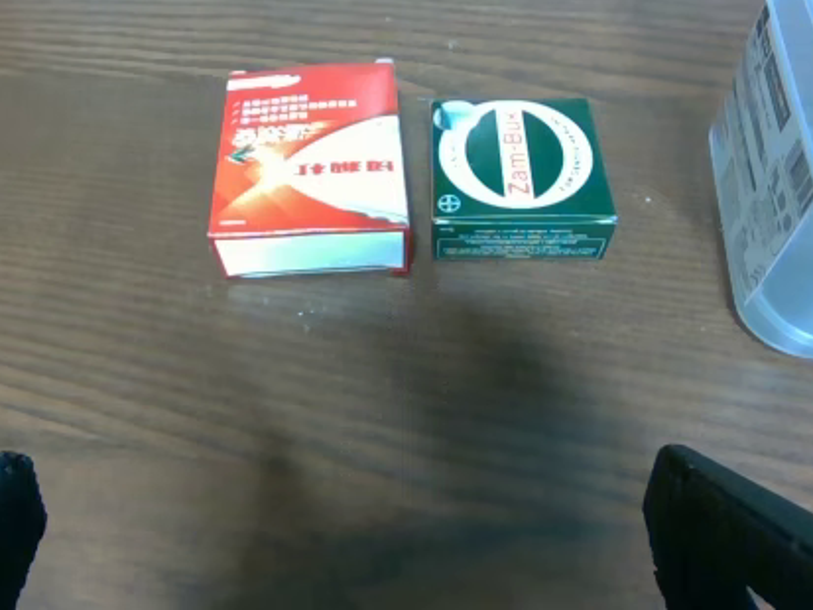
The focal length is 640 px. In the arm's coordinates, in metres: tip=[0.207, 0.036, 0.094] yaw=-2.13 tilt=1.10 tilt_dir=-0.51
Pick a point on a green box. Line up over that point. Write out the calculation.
Green box: pixel (522, 193)
Where the gripper would land: (354, 599)
Gap right in the picture ≈ 0.063 m
Gap up in the picture ≈ 0.124 m
Picture right, in the arm's axes = (cos(yaw), sin(yaw)) = (cos(-2.13), sin(-2.13)) = (-0.531, -0.848)
Picture up, in the arm's axes = (-sin(yaw), cos(yaw)) = (0.848, -0.531)
Move = gap right · picture right + gap up · picture up = 0.063 · (-0.531, -0.848) + 0.124 · (0.848, -0.531) = (0.072, -0.119) m
New position = tip + move = (0.207, 0.036) + (0.072, -0.119) = (0.279, -0.083) m
Distance to move = √(0.072² + (-0.119)²) = 0.139 m
Lined up to begin with (within 0.02 m)? 0.139 ≥ 0.02, so no
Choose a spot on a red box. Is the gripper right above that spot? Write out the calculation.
Red box: pixel (312, 215)
Where the gripper would land: (354, 599)
Gap right in the picture ≈ -0.012 m
Gap up in the picture ≈ 0.117 m
Picture right, in the arm's axes = (cos(yaw), sin(yaw)) = (cos(-2.13), sin(-2.13)) = (-0.531, -0.848)
Picture up, in the arm's axes = (-sin(yaw), cos(yaw)) = (0.848, -0.531)
Move = gap right · picture right + gap up · picture up = -0.012 · (-0.531, -0.848) + 0.117 · (0.848, -0.531) = (0.106, -0.052) m
New position = tip + move = (0.207, 0.036) + (0.106, -0.052) = (0.313, -0.016) m
Distance to move = √(0.106² + (-0.052)²) = 0.118 m
Lined up (within 0.02 m)? 0.118 ≥ 0.02, so no
